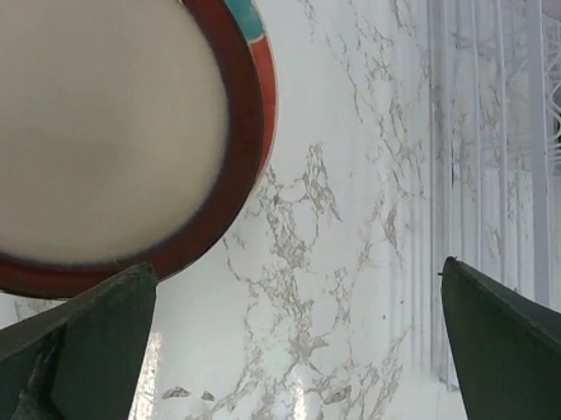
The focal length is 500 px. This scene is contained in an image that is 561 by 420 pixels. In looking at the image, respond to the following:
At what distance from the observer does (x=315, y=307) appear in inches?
14.16

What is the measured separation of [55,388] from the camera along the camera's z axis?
91mm

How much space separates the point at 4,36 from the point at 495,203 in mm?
428

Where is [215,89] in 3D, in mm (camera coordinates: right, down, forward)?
(-39, -72, 298)

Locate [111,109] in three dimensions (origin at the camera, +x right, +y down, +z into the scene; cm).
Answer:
(-9.1, -5.4, 27.0)

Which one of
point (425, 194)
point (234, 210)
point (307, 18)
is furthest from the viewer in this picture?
point (425, 194)

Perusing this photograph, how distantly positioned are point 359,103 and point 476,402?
30.6 cm

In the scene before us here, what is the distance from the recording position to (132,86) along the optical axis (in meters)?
0.277

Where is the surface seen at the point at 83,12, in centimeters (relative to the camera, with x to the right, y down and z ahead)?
(-10.5, -10.6, 26.9)

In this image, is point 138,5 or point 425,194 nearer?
point 138,5

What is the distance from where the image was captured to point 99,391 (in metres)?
0.110

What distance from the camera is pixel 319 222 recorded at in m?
0.365

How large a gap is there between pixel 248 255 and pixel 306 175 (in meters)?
0.074

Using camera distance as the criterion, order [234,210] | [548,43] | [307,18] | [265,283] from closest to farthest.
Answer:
[234,210], [265,283], [307,18], [548,43]

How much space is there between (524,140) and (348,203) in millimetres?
258

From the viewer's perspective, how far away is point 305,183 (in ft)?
1.182

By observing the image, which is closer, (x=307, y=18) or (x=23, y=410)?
(x=23, y=410)

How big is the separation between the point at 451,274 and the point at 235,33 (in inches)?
8.44

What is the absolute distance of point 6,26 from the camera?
0.248m

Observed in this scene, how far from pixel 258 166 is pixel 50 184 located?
0.367ft

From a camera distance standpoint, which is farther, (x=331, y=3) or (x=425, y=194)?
(x=425, y=194)

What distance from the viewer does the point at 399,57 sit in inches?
16.52

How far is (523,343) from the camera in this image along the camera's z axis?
0.300 feet
